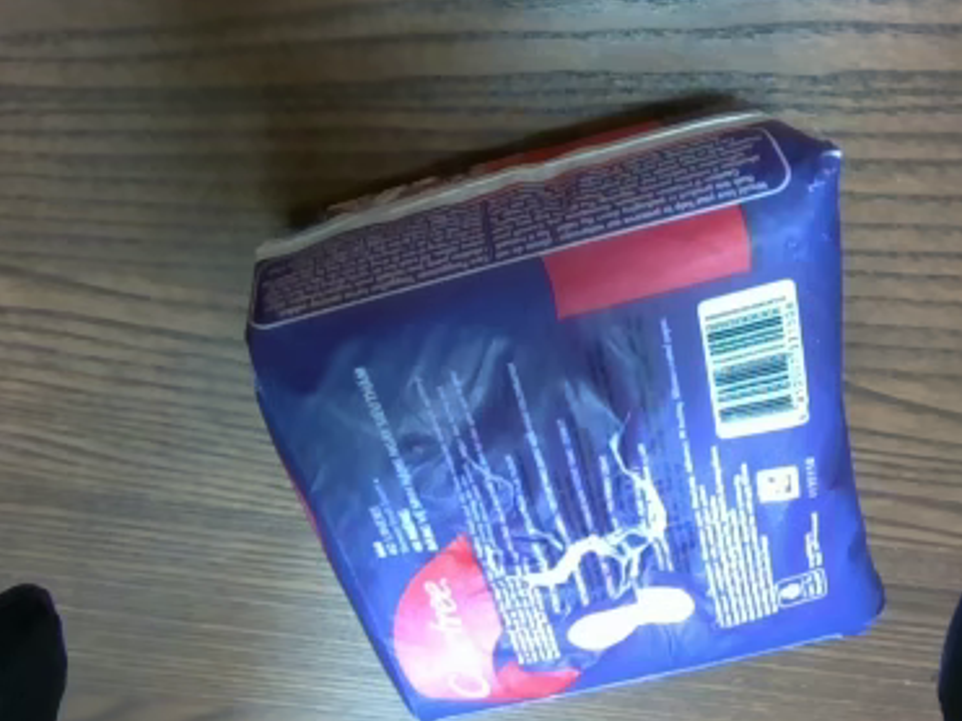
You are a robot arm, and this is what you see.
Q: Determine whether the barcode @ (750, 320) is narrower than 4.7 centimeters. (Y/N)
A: Y
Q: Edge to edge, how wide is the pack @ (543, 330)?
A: 12 centimeters, roughly.
